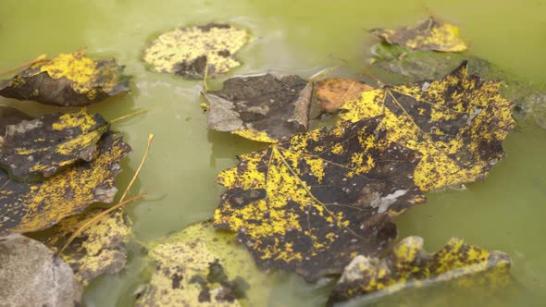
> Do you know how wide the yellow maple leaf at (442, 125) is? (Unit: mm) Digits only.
66
